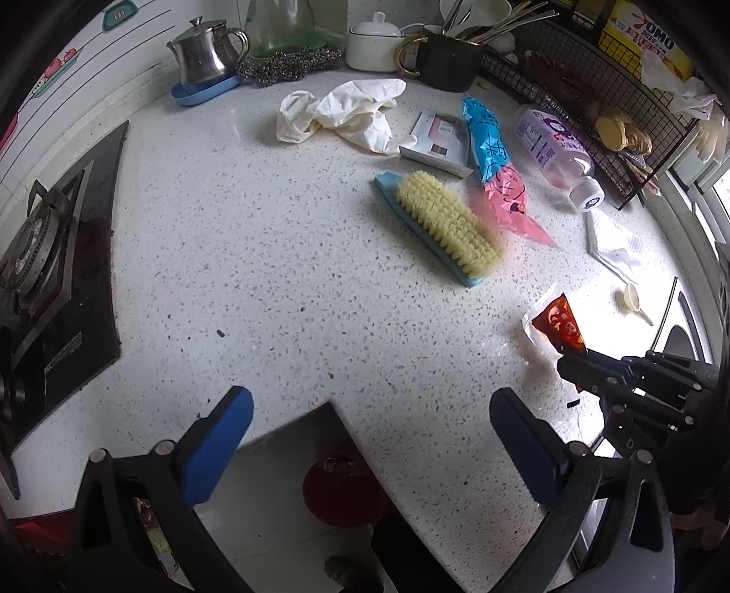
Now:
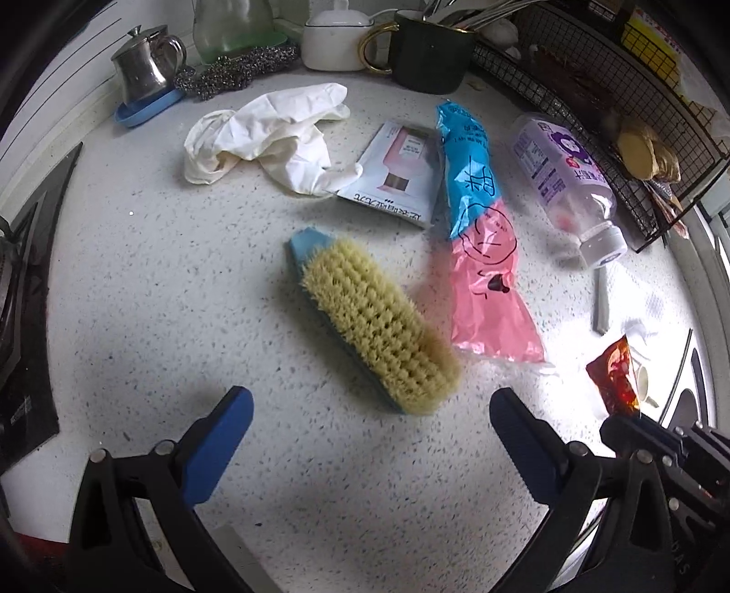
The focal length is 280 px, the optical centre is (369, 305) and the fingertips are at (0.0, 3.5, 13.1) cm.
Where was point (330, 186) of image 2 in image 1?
[396, 148]
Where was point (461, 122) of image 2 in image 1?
[479, 111]
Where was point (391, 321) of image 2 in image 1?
[458, 217]
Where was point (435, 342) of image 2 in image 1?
[486, 231]
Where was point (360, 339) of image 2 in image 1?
[442, 224]
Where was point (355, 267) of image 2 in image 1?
[432, 187]
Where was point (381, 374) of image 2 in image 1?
[457, 246]
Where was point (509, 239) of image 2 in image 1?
[519, 185]
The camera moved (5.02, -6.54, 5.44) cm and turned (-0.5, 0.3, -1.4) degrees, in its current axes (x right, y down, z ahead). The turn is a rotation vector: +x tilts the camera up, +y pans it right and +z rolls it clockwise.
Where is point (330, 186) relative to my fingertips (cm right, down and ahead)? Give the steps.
Same point in image 1: (396, 148)
Lens distortion: too large to triangulate
Depth ≈ 15.9 cm
Right of the camera ≈ -2.4 cm
Down from the camera ≈ -7.3 cm
Offset = (right, down, depth) - fingertips = (-2.4, -7.3, 15.9) - (0.0, 3.5, 13.1) = (-2.4, -10.8, 2.8) cm
Between the fingers? no
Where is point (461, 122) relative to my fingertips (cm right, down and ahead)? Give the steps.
Same point in image 1: (479, 111)
Lens distortion: too large to triangulate
Depth ≈ 16.7 cm
Right of the camera ≈ 6.8 cm
Down from the camera ≈ -13.7 cm
Offset = (right, down, depth) - fingertips = (6.8, -13.7, 16.7) - (0.0, 3.5, 13.1) = (6.8, -17.2, 3.6) cm
Between the fingers? no
